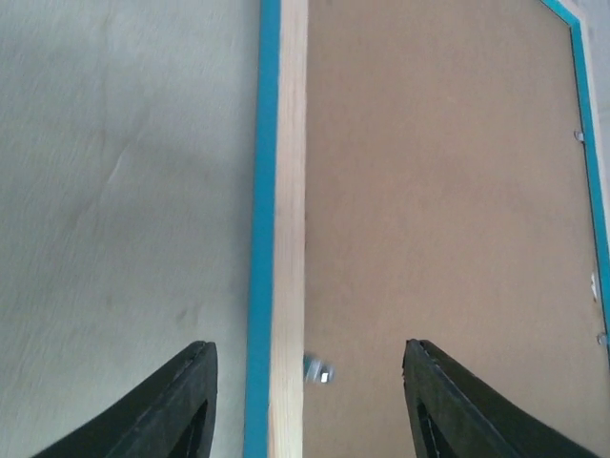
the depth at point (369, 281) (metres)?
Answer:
Around 0.173 metres.
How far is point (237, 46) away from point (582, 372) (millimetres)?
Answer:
Around 331 millimetres.
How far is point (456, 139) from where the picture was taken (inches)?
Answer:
Around 9.2 inches.
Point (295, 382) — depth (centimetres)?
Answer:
Around 14.4 centimetres.
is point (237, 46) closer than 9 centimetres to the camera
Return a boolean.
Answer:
False
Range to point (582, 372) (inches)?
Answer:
Around 11.2 inches.
